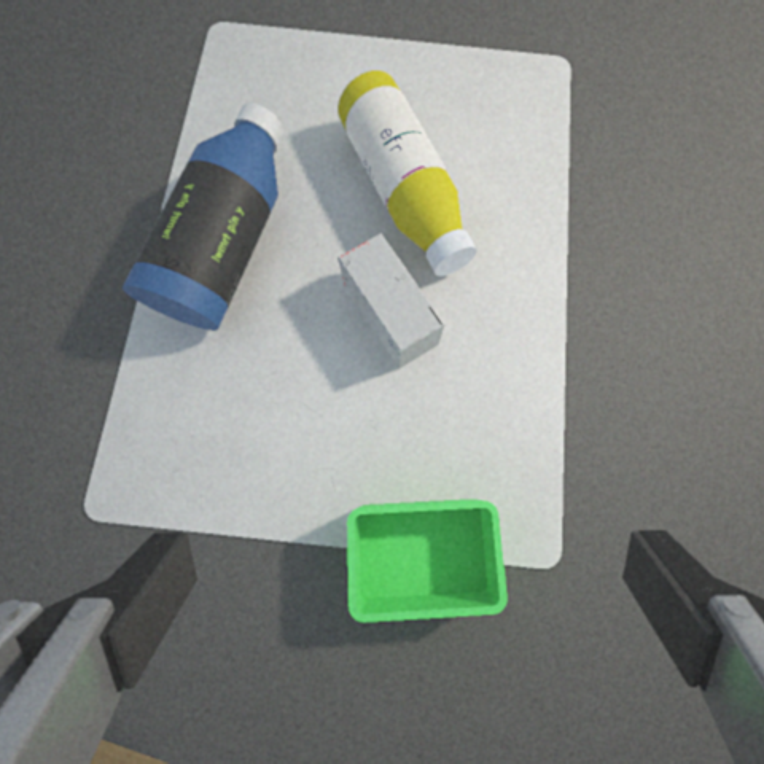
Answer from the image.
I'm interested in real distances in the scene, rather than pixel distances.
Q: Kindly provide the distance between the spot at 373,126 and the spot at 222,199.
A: 0.107 meters
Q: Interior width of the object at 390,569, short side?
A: 0.049 meters
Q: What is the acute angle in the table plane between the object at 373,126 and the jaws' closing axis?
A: 65°
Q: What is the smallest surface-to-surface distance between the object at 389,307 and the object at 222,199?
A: 0.058 meters
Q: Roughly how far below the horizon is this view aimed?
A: 77°
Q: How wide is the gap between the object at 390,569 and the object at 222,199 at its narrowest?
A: 0.139 meters
